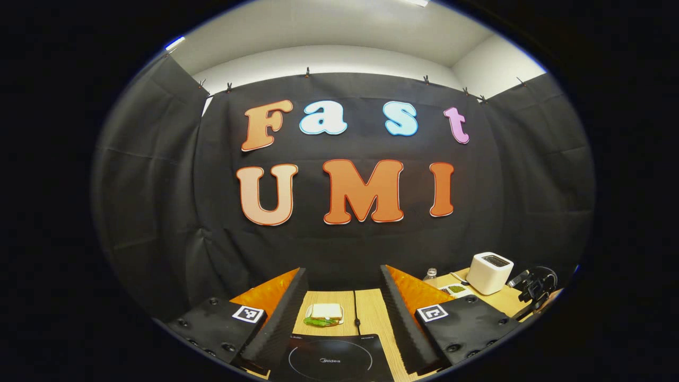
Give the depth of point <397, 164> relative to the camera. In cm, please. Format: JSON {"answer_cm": 67.4}
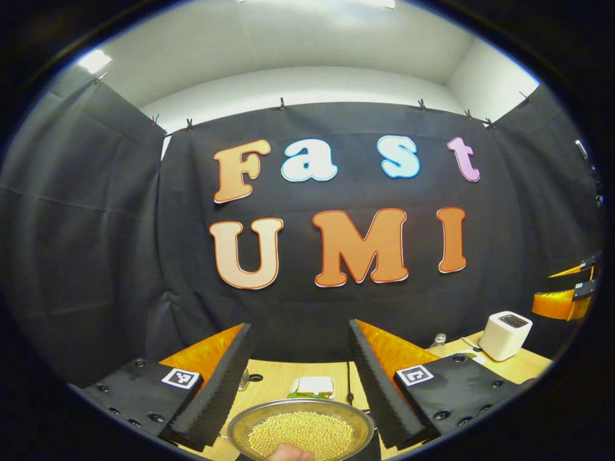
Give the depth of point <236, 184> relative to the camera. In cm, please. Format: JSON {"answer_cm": 76.0}
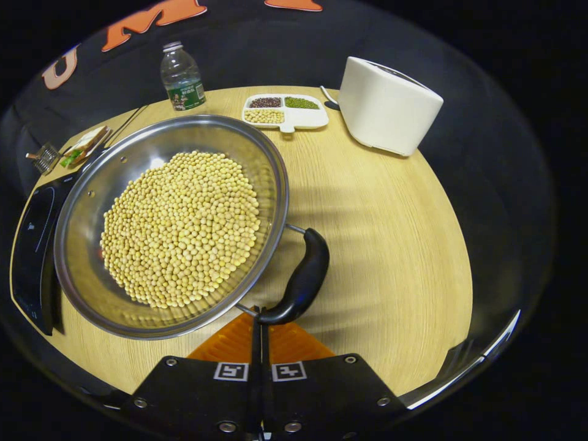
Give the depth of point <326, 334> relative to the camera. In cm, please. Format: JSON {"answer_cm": 15.9}
